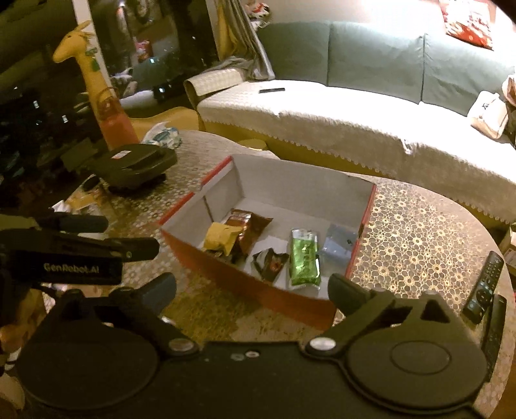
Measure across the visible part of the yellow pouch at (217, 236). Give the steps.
Real size ≈ 5.0 cm
Edges: (206, 232), (235, 242)
Size in the image = √((235 - 206)² + (242 - 232)²) = 31 px
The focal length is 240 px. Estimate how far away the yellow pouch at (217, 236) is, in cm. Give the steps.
Distance from the camera = focal length · real size / size in the image = 240 · 5.0 / 31 = 38.7 cm
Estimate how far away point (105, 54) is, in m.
2.609
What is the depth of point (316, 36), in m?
1.196
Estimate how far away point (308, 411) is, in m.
0.035
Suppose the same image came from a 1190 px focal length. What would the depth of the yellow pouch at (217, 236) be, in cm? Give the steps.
Distance from the camera = focal length · real size / size in the image = 1190 · 5.0 / 31 = 191.9 cm
